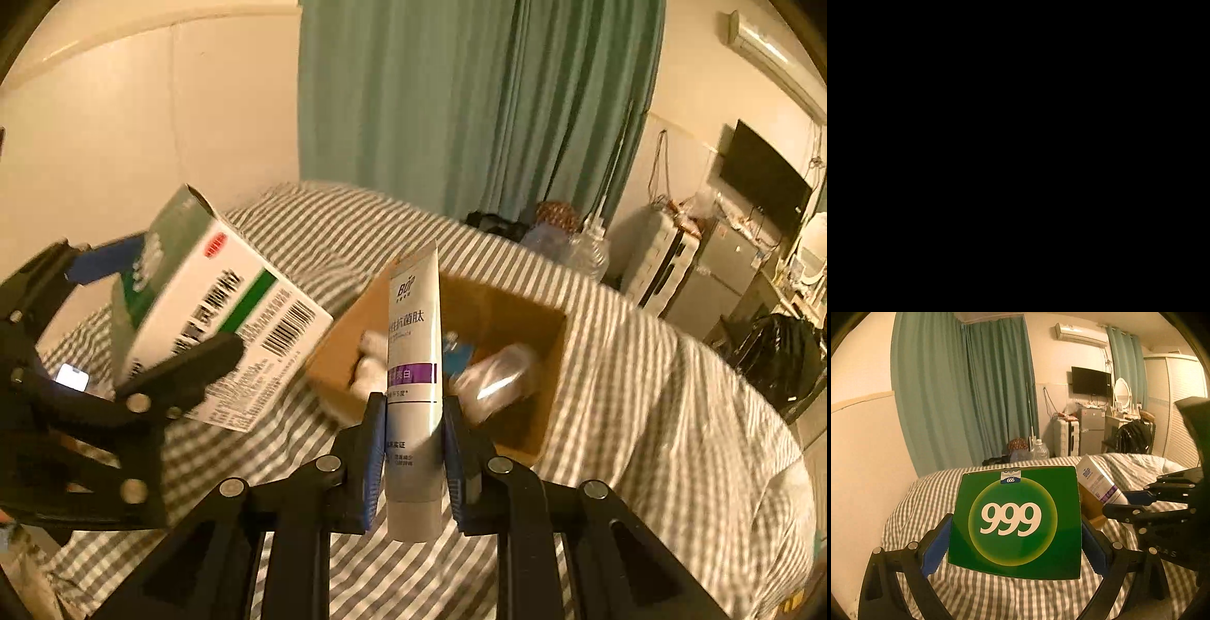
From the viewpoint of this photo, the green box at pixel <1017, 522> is 0.3 feet away.
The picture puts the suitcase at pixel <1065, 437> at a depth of 5.8 feet.
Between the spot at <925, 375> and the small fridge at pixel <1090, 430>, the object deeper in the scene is the small fridge at pixel <1090, 430>.
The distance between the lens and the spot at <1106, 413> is 6.0 feet.
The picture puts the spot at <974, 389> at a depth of 6.0 feet.
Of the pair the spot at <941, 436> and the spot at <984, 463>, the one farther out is the spot at <984, 463>.
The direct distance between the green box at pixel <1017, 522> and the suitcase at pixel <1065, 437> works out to 6.1 feet.
